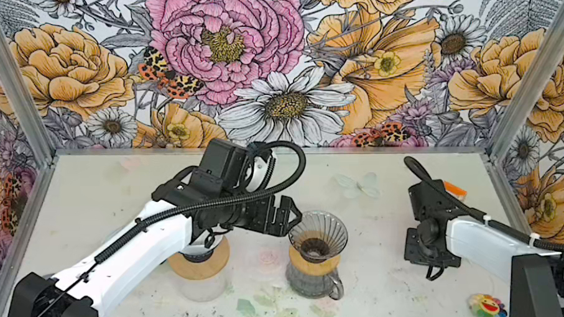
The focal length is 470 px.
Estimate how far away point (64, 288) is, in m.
0.483
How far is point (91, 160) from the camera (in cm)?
124.0
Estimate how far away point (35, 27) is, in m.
1.010
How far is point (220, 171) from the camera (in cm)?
66.8
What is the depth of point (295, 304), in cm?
96.2
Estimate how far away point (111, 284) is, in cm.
50.3
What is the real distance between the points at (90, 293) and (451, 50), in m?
0.938
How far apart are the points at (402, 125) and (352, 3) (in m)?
0.379
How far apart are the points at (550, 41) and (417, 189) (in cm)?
50.1
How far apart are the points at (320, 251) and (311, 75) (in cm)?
43.0
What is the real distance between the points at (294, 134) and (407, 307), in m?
0.522
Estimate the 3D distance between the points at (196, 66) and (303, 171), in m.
0.535
